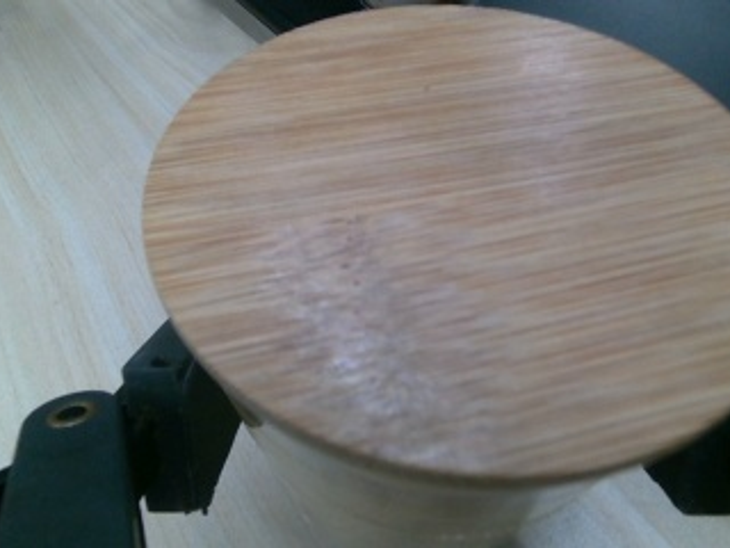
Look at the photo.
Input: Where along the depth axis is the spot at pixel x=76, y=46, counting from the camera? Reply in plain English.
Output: I'd say 23.7 centimeters.
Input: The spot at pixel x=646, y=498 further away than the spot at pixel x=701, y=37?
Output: Nope
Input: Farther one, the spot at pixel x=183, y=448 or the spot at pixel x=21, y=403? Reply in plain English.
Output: The farther one is the spot at pixel x=21, y=403.
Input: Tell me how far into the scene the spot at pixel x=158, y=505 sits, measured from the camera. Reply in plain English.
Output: It's 6.9 centimeters away.
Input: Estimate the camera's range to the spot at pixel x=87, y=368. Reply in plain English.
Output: Its depth is about 14.2 centimeters.
